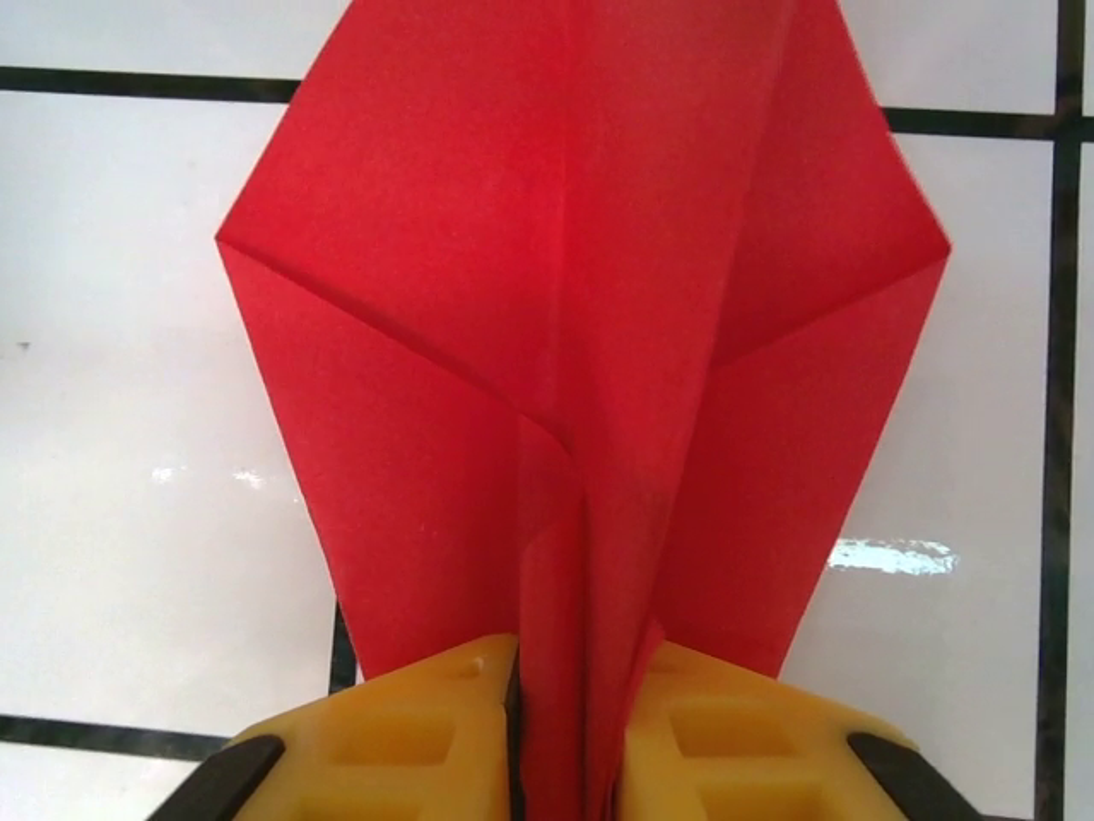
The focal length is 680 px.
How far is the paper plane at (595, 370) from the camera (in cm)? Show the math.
Physical size ≈ 10.1 cm
Edge pixels: (296, 473), (950, 249)
Size in the image = √((950 - 296)² + (473 - 249)²) = 691 px
Depth = focal length · physical size / size in the image = 680 · 10.1 / 691 = 9.9 cm
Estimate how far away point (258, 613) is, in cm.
10.0
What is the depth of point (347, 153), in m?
0.102
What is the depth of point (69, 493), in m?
0.102
